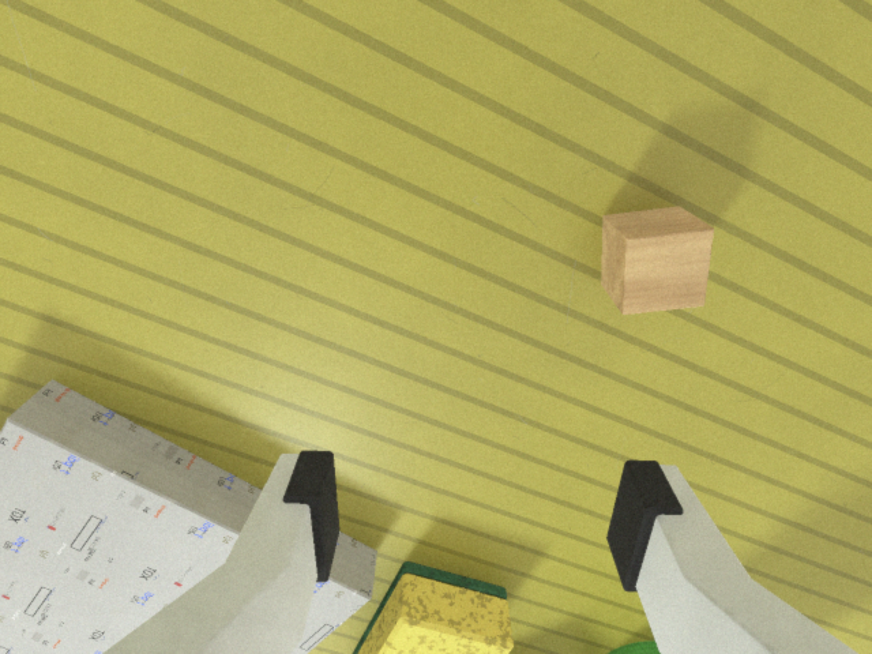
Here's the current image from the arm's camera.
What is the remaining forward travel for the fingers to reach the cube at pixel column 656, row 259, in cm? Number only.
6.3
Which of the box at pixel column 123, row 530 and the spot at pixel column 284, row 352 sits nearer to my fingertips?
spot at pixel column 284, row 352
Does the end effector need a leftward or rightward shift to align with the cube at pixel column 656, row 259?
right
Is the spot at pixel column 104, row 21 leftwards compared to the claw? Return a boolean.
true
